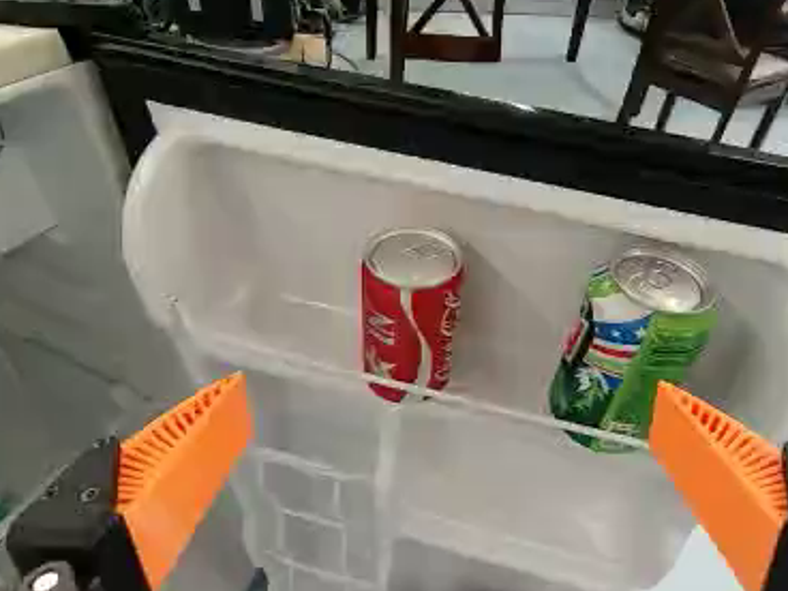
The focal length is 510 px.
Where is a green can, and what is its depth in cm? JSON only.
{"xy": [645, 317], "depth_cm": 24.3}
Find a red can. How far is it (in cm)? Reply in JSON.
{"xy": [414, 268], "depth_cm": 27.3}
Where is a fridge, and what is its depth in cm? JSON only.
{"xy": [22, 268], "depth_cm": 47.4}
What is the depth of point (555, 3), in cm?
361.6
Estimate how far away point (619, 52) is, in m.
3.128
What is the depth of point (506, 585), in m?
0.547
